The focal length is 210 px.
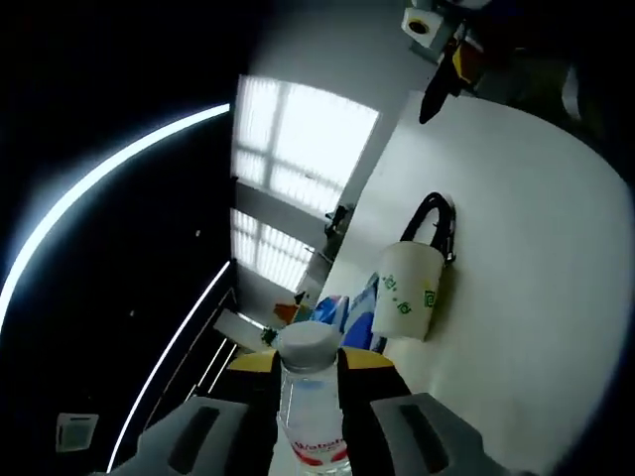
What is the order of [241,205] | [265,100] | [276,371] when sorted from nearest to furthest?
[276,371] → [265,100] → [241,205]

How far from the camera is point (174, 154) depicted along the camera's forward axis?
196.9cm

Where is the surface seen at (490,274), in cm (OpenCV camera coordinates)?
(14.2, 2.0, 12.4)

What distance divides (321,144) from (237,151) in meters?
1.41

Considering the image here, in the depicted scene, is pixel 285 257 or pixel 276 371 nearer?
pixel 276 371

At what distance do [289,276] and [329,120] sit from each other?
3441mm

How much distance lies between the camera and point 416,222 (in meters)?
0.31

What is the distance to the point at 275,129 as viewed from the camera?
2389 millimetres

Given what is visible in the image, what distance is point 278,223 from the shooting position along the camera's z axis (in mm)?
3658

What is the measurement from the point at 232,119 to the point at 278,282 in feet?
12.12

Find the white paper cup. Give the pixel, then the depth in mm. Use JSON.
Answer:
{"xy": [409, 303], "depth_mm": 165}

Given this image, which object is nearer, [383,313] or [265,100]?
[383,313]

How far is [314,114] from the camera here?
2.08 metres

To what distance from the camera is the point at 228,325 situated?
4.68 m

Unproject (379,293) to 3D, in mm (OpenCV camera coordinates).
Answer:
(62, 42, 191)

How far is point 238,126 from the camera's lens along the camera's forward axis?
2512 millimetres

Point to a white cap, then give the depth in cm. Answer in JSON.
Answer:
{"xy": [309, 345], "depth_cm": 10.3}

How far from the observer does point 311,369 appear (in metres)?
0.10

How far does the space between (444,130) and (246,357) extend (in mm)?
520
